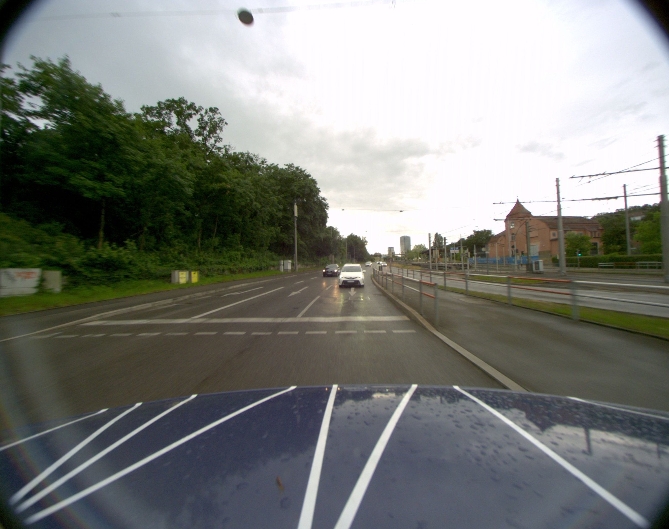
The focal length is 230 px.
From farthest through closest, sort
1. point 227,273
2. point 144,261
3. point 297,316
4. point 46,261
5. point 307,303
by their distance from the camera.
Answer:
point 227,273 > point 144,261 > point 46,261 > point 307,303 > point 297,316

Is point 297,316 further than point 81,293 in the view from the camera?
No

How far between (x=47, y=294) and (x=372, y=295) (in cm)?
1515

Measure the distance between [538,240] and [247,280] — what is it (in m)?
74.4

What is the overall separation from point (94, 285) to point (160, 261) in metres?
6.45

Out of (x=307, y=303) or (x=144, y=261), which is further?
(x=144, y=261)

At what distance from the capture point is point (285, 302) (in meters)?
10.5

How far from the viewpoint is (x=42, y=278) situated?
10.5m

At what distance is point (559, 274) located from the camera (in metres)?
26.4

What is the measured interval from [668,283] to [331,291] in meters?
20.5

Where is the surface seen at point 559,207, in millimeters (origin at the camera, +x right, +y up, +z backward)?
(20987, 5582, -22079)

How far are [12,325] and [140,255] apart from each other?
11203 millimetres

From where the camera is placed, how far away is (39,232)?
1283 centimetres

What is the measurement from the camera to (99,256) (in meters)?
12.7

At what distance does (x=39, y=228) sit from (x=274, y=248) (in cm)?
3380

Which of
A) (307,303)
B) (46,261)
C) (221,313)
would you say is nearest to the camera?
(221,313)

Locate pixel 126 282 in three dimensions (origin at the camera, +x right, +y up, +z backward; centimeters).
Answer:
(-1249, -93, -1399)

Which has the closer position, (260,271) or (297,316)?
(297,316)

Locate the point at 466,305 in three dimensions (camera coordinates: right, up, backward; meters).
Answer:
(4.84, -1.43, -8.69)

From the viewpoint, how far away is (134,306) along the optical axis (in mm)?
9818

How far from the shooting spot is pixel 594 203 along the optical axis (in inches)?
601

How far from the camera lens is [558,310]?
735cm

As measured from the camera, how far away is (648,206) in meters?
60.6
